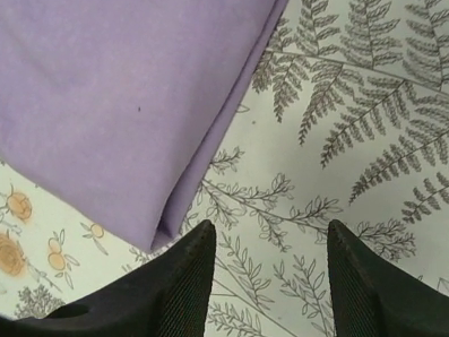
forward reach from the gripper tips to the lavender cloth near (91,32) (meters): 0.081
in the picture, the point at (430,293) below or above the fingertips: below
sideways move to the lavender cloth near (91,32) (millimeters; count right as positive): -75
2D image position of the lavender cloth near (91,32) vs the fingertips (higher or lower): higher
